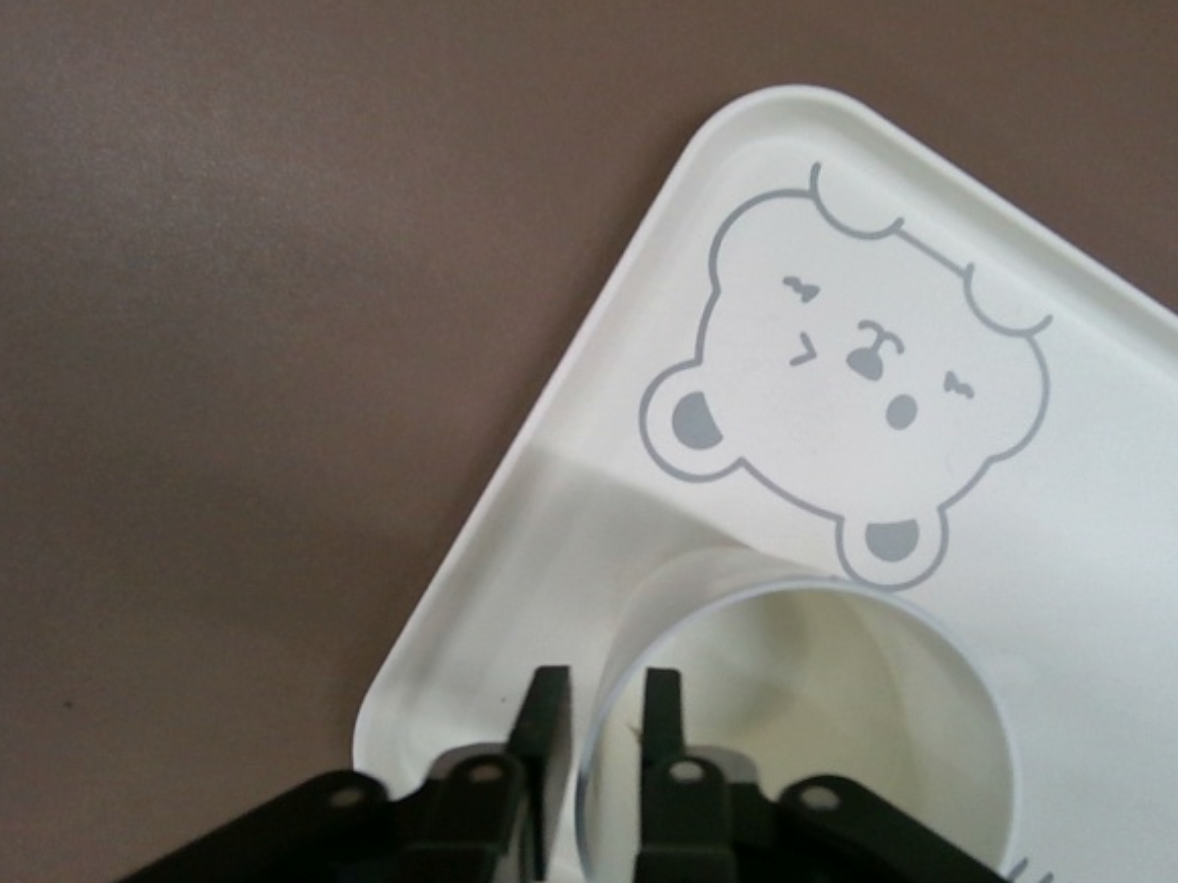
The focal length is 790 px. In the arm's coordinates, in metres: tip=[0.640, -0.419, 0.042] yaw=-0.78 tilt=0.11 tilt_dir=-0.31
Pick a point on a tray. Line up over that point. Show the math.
Tray: pixel (839, 366)
Going straight down, the gripper lands at: (605, 742)
Error right in the image: about 0.066 m
Error up in the image: about 0.081 m
Image right, in the arm's axes = (cos(yaw), sin(yaw)) = (cos(-0.78), sin(-0.78)) = (0.711, -0.703)
Image up, in the arm's axes = (-sin(yaw), cos(yaw)) = (0.703, 0.711)
Move = error right * image right + error up * image up = 0.066 * (0.711, -0.703) + 0.081 * (0.703, 0.711) = (0.104, 0.011) m
Target = tip + move = (0.640, -0.419) + (0.104, 0.011) = (0.744, -0.408) m
Distance to move = sqrt(0.104^2 + 0.011^2) = 0.105 m
Lined up already (within 0.02 m)? 0.105 >= 0.02, so no
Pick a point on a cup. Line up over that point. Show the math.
Cup: pixel (817, 674)
Going straight down, the gripper lands at: (605, 742)
Error right in the image: about 0.057 m
Error up in the image: about 0.000 m
Image right, in the arm's axes = (cos(yaw), sin(yaw)) = (cos(-0.78), sin(-0.78)) = (0.711, -0.703)
Image up, in the arm's axes = (-sin(yaw), cos(yaw)) = (0.703, 0.711)
Move = error right * image right + error up * image up = 0.057 * (0.711, -0.703) + 0.000 * (0.703, 0.711) = (0.041, -0.040) m
Target = tip + move = (0.640, -0.419) + (0.041, -0.040) = (0.681, -0.459) m
Distance to move = sqrt(0.041^2 + (-0.040)^2) = 0.057 m
Lined up already (within 0.02 m)? 0.057 >= 0.02, so no
